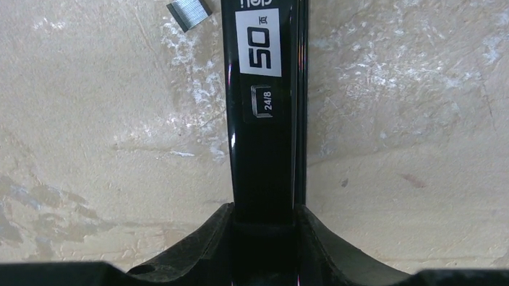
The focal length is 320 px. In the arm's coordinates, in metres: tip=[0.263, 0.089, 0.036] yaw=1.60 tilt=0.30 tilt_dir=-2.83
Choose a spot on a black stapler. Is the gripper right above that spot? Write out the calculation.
Black stapler: pixel (263, 103)
Going straight down, the gripper lands at: (264, 227)
Error right in the image ≈ 0.001 m
Error up in the image ≈ 0.064 m
Image right, in the arm's axes = (cos(yaw), sin(yaw)) = (cos(1.60), sin(1.60)) = (-0.029, 1.000)
Image up, in the arm's axes = (-sin(yaw), cos(yaw)) = (-1.000, -0.029)
Move = error right × image right + error up × image up = 0.001 × (-0.029, 1.000) + 0.064 × (-1.000, -0.029) = (-0.064, -0.001) m
Goal = tip + move = (0.263, 0.089) + (-0.064, -0.001) = (0.199, 0.088) m
Length of the move = √((-0.064)² + (-0.001)²) = 0.064 m
Lined up (within 0.02 m)? 0.064 ≥ 0.02, so no
